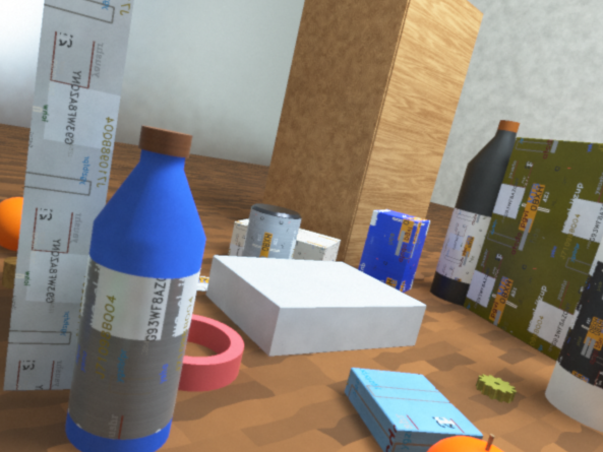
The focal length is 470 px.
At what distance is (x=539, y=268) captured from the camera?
70.1 cm

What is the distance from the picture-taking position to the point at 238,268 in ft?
1.78

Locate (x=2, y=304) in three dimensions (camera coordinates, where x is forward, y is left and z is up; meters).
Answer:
(0.428, 0.289, -0.076)

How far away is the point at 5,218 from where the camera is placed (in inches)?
21.35

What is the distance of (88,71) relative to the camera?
0.931 ft

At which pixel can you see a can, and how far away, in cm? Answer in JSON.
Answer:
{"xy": [270, 233], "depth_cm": 65.1}

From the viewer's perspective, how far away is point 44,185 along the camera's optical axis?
28.7 centimetres

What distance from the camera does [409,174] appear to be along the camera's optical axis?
1.00m

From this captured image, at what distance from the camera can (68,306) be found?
312 millimetres

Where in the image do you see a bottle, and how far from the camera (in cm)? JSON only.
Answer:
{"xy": [473, 215], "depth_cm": 80.8}

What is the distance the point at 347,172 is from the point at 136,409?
0.69 metres

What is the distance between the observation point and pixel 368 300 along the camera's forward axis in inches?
21.32

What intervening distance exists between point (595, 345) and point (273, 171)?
690mm

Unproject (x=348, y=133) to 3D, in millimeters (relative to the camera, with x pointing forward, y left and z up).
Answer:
(908, -86, 174)

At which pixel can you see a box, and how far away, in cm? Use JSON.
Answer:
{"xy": [547, 235], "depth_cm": 69.8}
